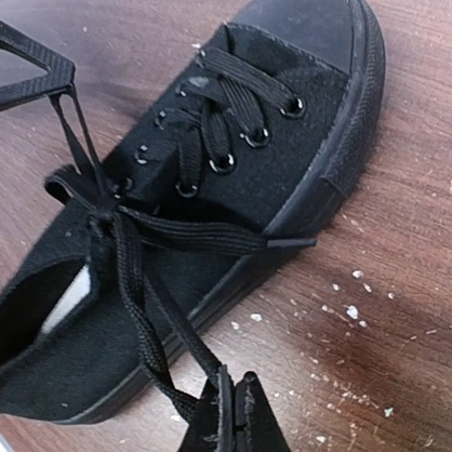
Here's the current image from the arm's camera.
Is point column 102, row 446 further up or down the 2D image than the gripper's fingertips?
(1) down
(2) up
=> 1
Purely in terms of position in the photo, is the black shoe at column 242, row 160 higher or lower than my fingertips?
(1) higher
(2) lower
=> 1
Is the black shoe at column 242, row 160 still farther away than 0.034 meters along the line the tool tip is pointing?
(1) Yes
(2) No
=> 1
